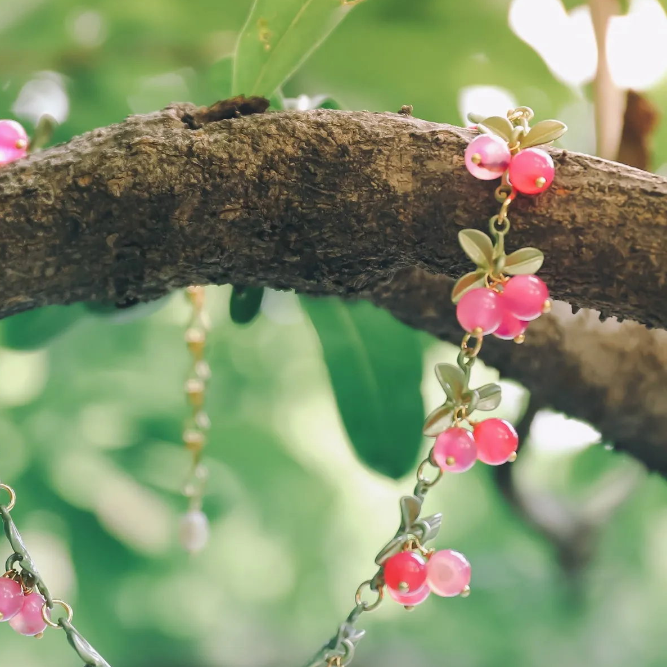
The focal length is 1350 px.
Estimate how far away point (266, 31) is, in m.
0.250
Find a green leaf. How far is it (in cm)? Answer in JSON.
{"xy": [373, 379], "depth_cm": 30.1}
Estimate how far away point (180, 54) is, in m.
0.407
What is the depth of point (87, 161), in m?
0.234
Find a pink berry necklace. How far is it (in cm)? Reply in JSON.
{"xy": [405, 549], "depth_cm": 24.1}
